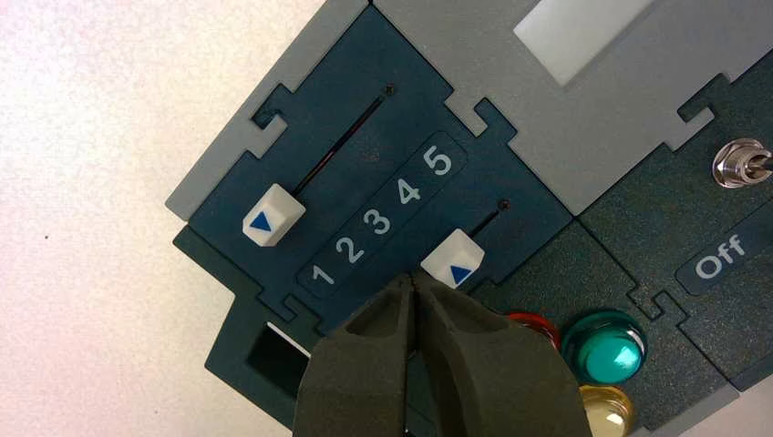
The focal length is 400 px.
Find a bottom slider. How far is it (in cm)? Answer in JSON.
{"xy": [453, 259], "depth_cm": 13.2}
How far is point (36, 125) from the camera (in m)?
0.22
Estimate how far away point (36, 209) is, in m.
0.23
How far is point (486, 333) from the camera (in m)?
0.09
